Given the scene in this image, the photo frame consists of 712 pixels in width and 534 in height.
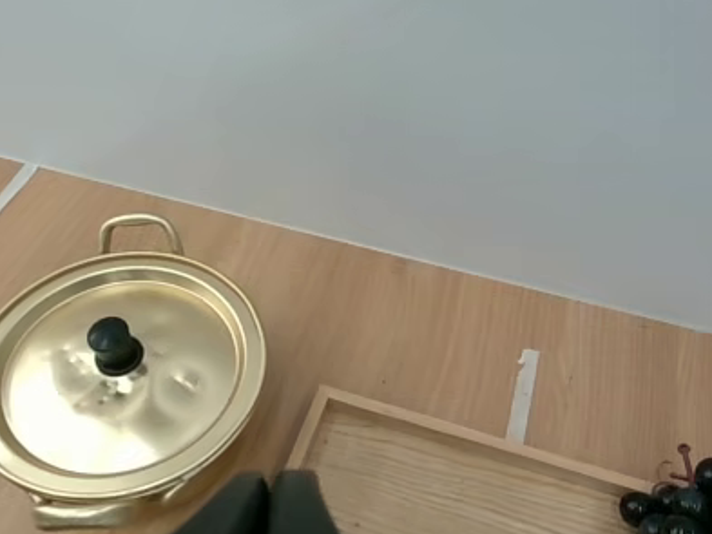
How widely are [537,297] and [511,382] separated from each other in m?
0.083

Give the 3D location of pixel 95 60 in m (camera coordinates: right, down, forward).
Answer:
(-0.186, -0.147, 0.508)

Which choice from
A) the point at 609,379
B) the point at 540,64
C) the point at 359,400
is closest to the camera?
the point at 540,64

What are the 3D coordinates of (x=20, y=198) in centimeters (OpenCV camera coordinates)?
(-28.2, -5.7, 59.1)

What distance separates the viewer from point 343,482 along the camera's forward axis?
1.381 ft

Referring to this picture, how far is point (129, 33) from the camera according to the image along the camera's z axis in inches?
18.98

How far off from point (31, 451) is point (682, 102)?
15.87 inches

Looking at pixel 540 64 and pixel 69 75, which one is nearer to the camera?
pixel 540 64

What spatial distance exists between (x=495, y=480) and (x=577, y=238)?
180mm

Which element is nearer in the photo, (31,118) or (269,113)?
(269,113)

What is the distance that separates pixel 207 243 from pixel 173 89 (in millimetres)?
122

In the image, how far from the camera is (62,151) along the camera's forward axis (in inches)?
23.36

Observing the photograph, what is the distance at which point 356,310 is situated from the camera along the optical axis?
1.714ft

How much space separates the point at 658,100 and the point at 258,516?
0.379m

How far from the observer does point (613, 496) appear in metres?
0.419

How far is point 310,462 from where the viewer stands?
1.408 feet

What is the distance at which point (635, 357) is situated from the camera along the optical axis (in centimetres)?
50.0

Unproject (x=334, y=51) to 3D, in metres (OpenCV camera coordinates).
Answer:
(-0.014, -0.133, 0.444)

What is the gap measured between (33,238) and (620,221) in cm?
44.4

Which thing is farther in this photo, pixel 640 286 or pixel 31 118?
pixel 31 118

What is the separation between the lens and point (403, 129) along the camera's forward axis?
471 millimetres

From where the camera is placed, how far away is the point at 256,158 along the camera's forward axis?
532mm

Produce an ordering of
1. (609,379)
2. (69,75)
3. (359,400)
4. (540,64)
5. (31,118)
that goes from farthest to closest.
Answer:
(31,118) → (69,75) → (609,379) → (359,400) → (540,64)
